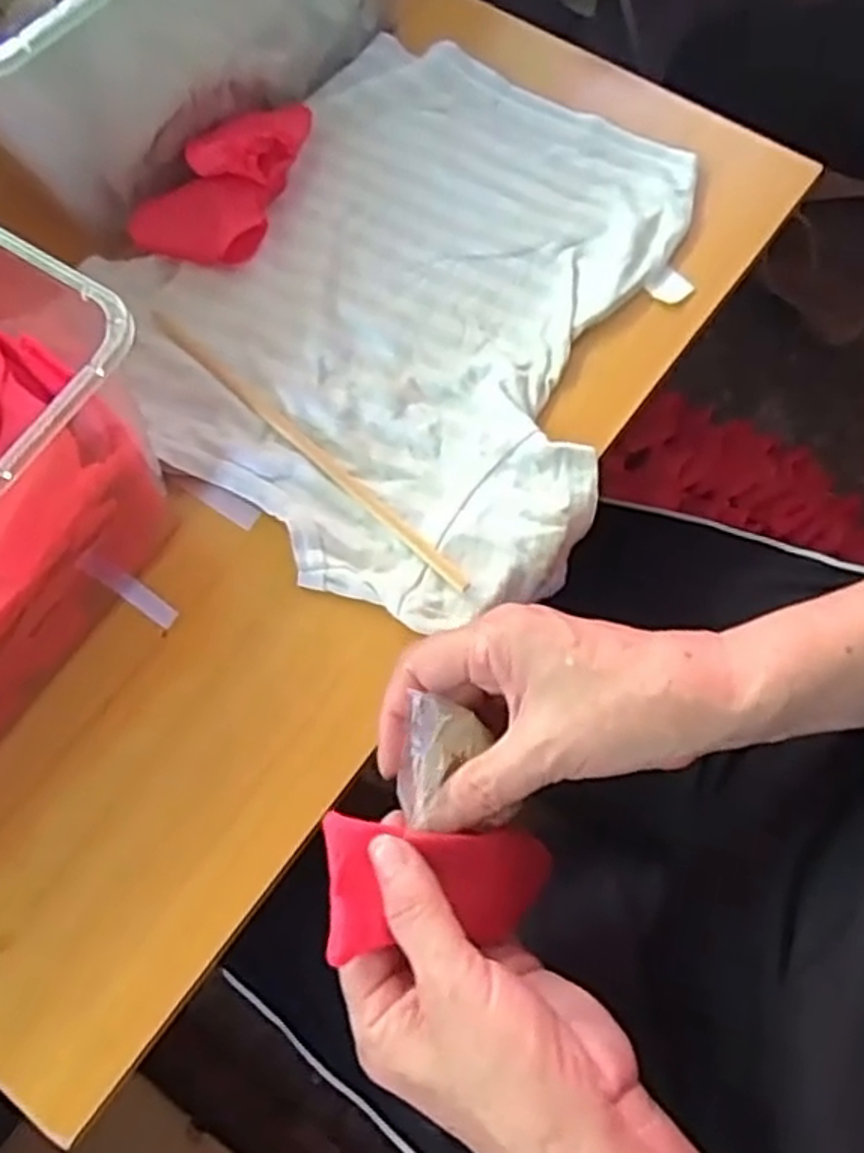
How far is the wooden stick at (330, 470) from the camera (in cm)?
44.8
